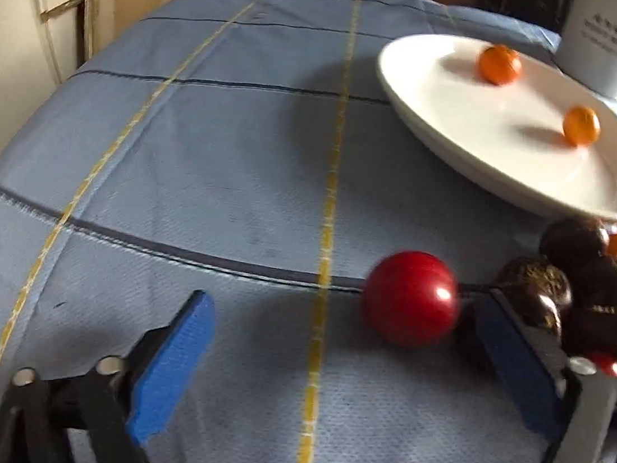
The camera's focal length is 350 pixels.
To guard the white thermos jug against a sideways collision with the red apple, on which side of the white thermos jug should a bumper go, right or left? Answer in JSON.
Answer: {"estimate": "left"}
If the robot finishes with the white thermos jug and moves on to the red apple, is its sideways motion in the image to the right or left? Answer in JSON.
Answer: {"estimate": "left"}
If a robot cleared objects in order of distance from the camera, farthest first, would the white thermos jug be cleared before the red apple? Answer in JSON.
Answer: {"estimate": "yes"}
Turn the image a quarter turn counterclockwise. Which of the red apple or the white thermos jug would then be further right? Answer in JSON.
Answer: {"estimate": "the red apple"}
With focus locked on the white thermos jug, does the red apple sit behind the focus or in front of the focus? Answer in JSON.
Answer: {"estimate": "in front of the focus"}
